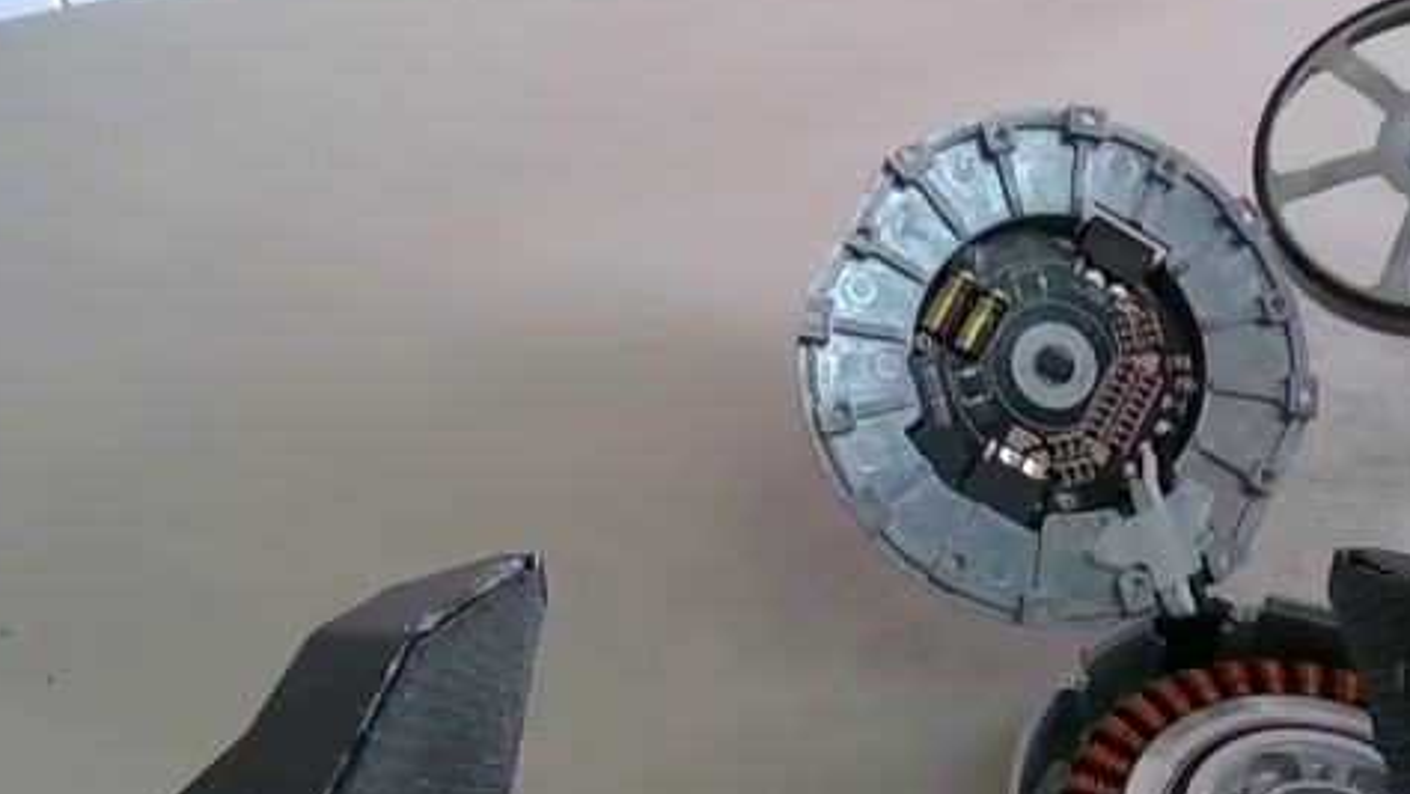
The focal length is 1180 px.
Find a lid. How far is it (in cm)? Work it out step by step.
Position in the image: (1057, 382)
Endpoints: (836, 249), (1272, 491)
Apparent size = √((1272 − 836)² + (491 − 249)²) = 499 px
Real size ≈ 8.4 cm
Distance = focal length × real size / apparent size = 1180 × 8.4 / 499 = 19.9 cm
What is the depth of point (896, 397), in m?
0.20
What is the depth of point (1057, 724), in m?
0.19
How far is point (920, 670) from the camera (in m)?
0.22
